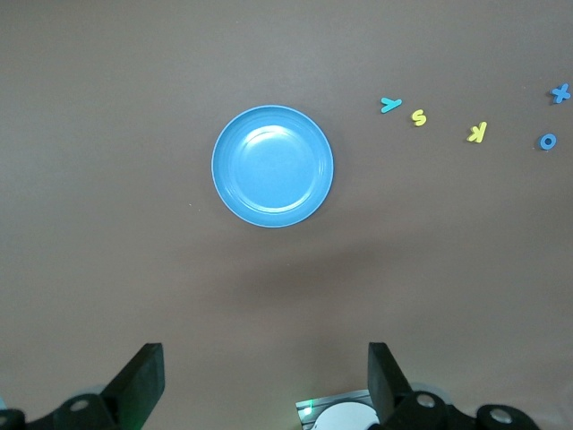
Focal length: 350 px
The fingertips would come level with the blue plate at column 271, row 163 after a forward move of 0.43m.
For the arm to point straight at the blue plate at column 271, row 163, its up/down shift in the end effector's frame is 0.12m up.
